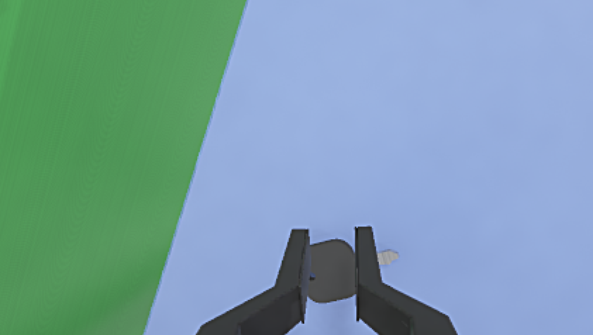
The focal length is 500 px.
- Depth of the key located at [337, 270] from the viewer?
- roughly 22.9 centimetres
- What's the camera depth reading for pixel [269, 10]?
- roughly 22.1 centimetres
- How far from the camera would you say pixel [297, 33] is?
- roughly 21.9 centimetres
- Looking at this photo, what's the depth of pixel [75, 217]?
- roughly 47.5 centimetres
- Kindly provide the distance between pixel [297, 33] and the key located at [337, 270].
- roughly 10.7 centimetres
- Depth reading at pixel [586, 321]?
- roughly 20.2 centimetres
- Estimate the distance from the camera to pixel [28, 209].
- roughly 41.7 centimetres
- What is the distance between the camera and pixel [576, 138]?
- roughly 19.0 centimetres
